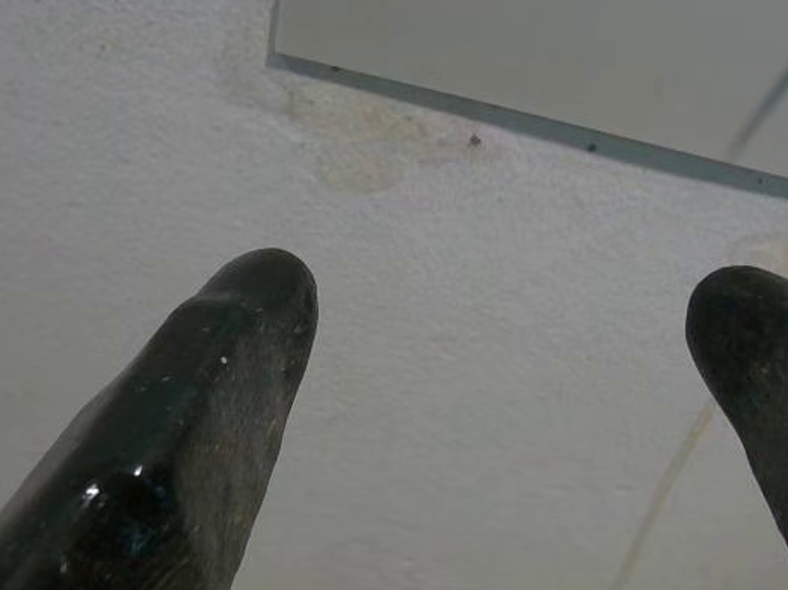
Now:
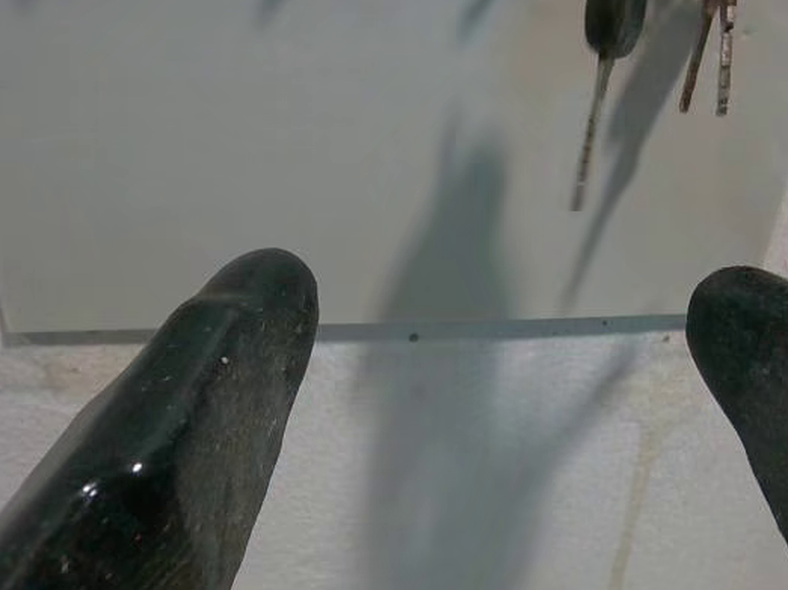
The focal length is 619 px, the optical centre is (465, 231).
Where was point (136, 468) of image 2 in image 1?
on the gripper
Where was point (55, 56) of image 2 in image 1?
out of view
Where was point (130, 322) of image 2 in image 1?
[368, 67]
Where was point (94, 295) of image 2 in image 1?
[348, 36]
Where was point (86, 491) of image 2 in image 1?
on the gripper
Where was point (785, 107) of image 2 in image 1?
out of view
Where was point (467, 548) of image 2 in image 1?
[571, 368]
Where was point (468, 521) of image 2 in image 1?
[581, 341]
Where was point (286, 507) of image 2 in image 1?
[436, 281]
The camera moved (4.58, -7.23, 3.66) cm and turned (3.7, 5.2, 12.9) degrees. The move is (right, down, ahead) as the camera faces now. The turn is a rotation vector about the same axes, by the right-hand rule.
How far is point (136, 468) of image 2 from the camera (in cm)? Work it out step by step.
In image 1: it moves with the camera, so can't triangulate
Depth by eye ≈ 5.5 cm
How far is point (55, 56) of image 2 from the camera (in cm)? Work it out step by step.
In image 1: out of view, so can't triangulate
Depth by eye ≈ 18.6 cm
